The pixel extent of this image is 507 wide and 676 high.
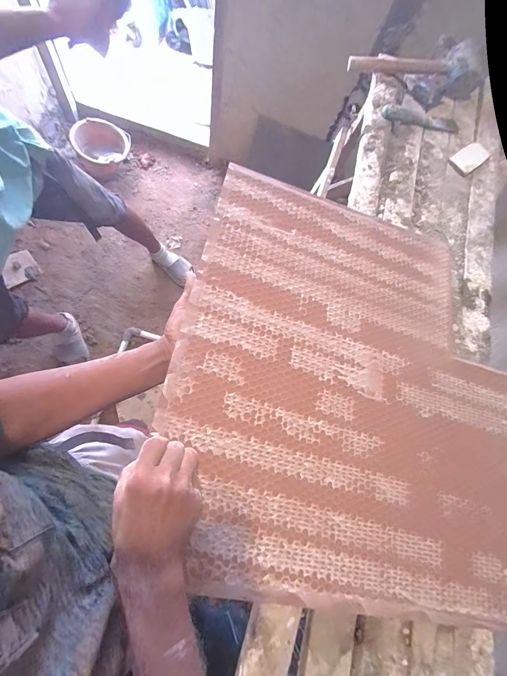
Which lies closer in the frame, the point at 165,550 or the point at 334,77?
the point at 165,550

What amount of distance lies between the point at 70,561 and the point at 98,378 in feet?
0.629

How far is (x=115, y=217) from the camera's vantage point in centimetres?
105.2

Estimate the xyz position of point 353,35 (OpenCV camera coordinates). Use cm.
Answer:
(37.2, -112.7, 117.3)

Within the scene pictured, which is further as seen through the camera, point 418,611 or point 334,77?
point 334,77

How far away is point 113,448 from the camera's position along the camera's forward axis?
0.583 m

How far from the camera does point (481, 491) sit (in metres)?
0.473

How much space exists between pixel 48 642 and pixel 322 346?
411 mm

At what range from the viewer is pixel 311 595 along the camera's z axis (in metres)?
0.373

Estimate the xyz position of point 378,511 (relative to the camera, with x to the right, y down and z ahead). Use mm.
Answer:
(168, 234, 424)

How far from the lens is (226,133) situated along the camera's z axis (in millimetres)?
1574

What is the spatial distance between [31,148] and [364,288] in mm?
805

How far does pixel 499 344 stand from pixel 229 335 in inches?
32.91

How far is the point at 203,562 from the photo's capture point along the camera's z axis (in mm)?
354

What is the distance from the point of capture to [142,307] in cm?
145.8

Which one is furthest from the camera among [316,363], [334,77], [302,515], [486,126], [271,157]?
[271,157]

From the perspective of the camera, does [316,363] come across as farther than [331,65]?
No

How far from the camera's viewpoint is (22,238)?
59.19 inches

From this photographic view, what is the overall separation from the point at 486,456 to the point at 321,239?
433 mm

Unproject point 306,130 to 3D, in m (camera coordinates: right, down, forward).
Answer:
(0.243, -0.942, 1.433)

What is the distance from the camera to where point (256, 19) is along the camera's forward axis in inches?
46.84

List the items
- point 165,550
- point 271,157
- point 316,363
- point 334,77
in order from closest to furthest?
point 165,550, point 316,363, point 334,77, point 271,157

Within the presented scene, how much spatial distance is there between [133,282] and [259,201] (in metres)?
1.107
